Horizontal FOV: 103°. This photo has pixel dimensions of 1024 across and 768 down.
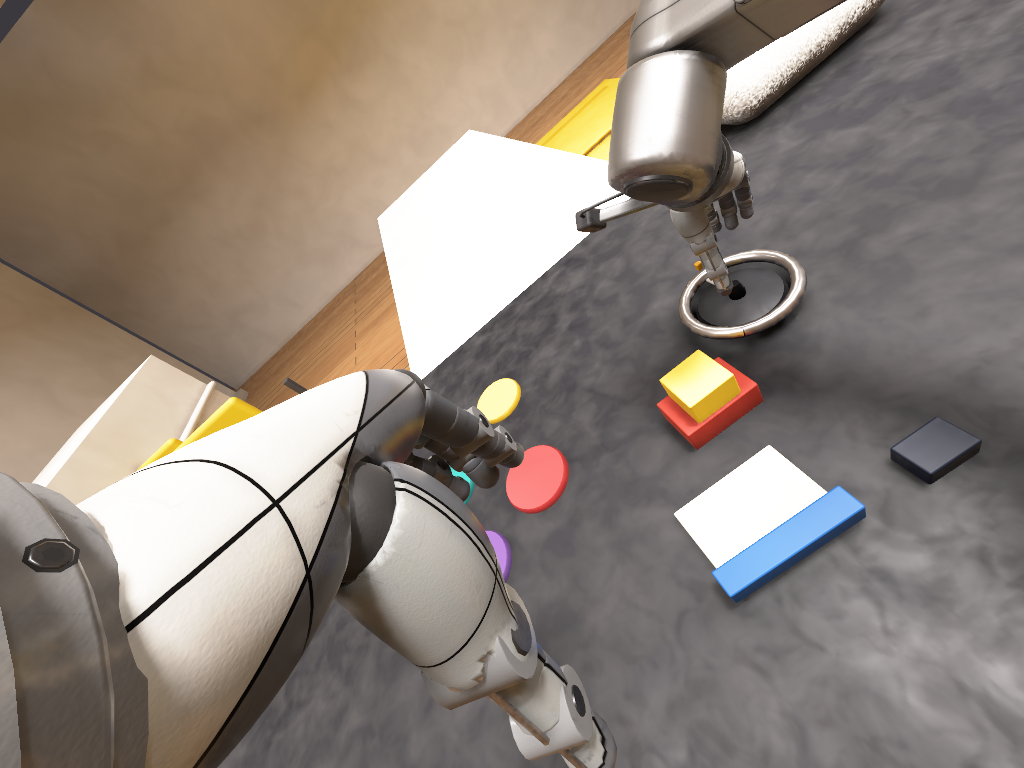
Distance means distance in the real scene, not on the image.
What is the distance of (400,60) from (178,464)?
527.4cm

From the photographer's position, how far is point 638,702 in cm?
36.4

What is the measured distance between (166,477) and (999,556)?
47.3 centimetres

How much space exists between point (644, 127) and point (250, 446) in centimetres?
30.6

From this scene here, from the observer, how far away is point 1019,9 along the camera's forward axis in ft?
1.796

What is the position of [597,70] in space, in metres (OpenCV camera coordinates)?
(0.856, -3.140, 4.081)

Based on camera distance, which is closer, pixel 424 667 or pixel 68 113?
pixel 424 667

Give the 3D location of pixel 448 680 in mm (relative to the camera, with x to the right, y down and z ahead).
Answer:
(-14, 67, 92)

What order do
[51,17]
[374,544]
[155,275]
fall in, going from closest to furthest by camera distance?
[374,544] < [51,17] < [155,275]

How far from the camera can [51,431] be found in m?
3.036

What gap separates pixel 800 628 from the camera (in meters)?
0.330

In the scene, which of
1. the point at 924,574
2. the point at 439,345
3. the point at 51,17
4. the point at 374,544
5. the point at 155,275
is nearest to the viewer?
the point at 374,544

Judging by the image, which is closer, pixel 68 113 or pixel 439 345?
pixel 439 345

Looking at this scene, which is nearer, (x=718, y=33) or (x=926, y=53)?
(x=718, y=33)

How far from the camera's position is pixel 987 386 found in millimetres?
347

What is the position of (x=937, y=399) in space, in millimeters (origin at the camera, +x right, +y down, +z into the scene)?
(378, 14, 362)

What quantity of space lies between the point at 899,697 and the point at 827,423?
219mm

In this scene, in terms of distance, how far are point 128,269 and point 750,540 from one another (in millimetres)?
5979

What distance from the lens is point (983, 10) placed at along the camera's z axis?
1.912 feet

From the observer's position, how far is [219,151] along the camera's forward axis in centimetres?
402.9

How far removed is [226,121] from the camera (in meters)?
3.926

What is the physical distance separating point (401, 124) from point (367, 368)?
9.523ft

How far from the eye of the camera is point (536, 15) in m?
4.217
